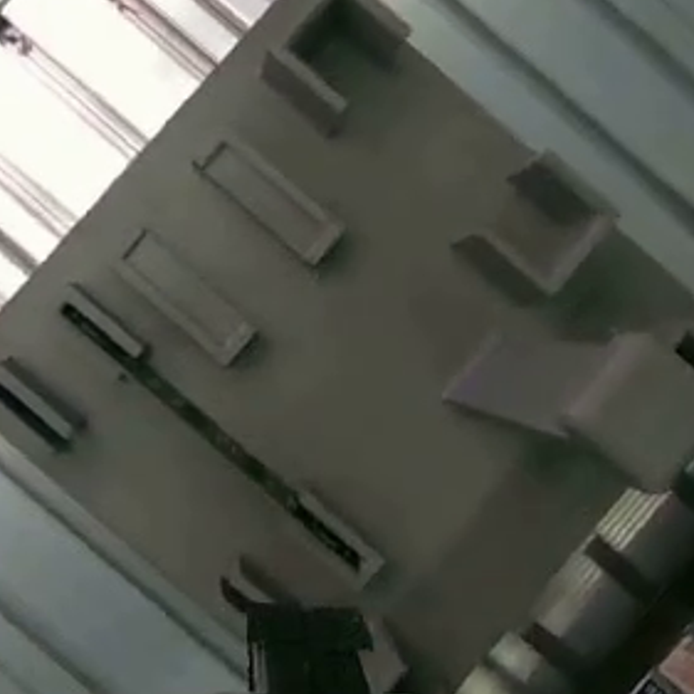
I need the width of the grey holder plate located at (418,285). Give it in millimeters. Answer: approximately 217 mm
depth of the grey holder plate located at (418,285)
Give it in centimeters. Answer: approximately 35.9 cm
